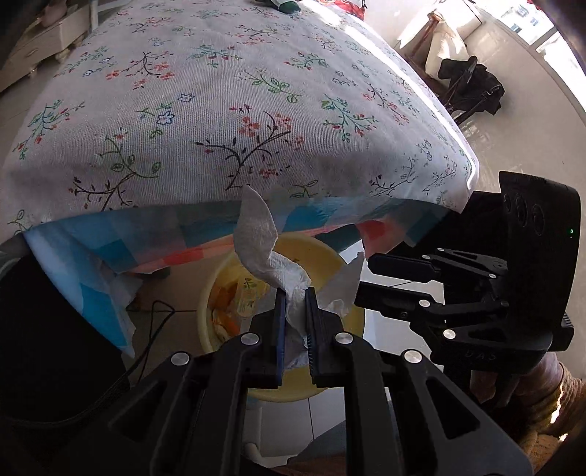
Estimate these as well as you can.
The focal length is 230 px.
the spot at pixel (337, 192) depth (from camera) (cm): 15.8
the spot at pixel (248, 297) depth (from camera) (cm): 40.2
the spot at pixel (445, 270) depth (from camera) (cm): 14.5
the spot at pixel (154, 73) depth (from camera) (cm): 9.1
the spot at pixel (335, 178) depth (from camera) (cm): 14.5
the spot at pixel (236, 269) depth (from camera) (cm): 36.1
